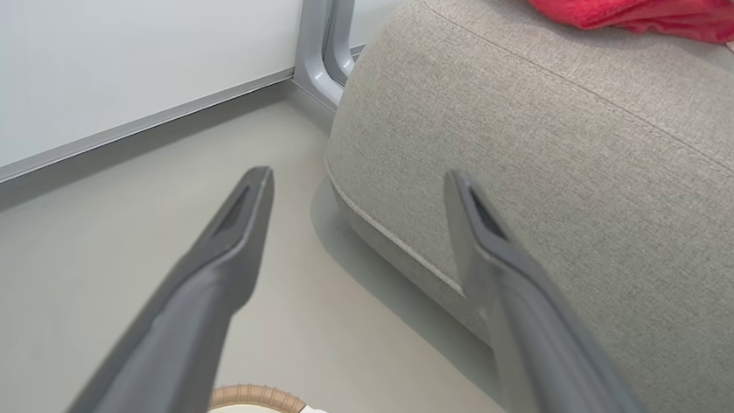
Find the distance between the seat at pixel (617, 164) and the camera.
Along the camera's viewing axis, the seat at pixel (617, 164) is 11.6 in out.

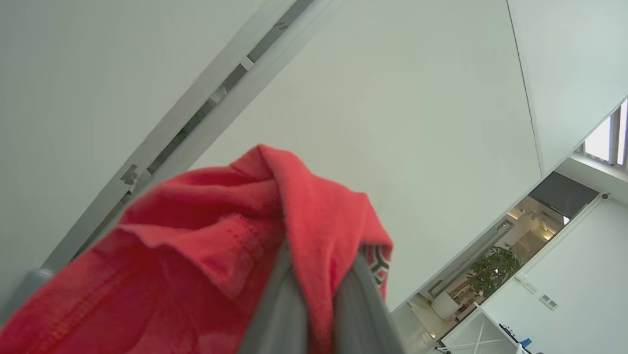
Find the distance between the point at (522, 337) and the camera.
Along the camera's viewing axis, the point at (522, 337) is 113.5 in out.

